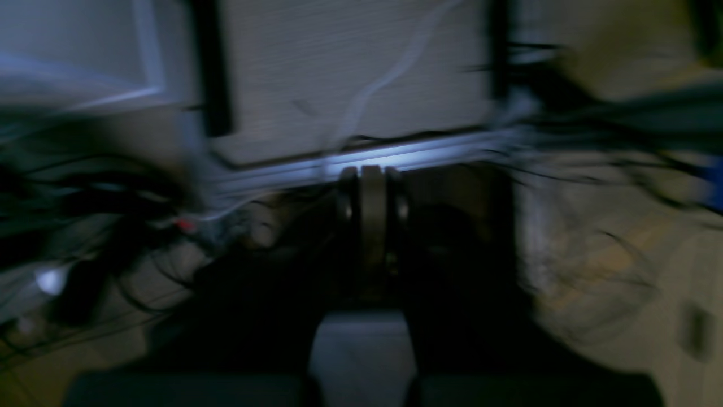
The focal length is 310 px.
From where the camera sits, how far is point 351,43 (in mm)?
205

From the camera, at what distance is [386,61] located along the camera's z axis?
203 mm

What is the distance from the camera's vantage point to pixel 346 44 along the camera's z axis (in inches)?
8.08

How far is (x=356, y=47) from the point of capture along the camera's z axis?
20.5 cm

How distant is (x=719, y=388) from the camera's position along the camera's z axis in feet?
0.722
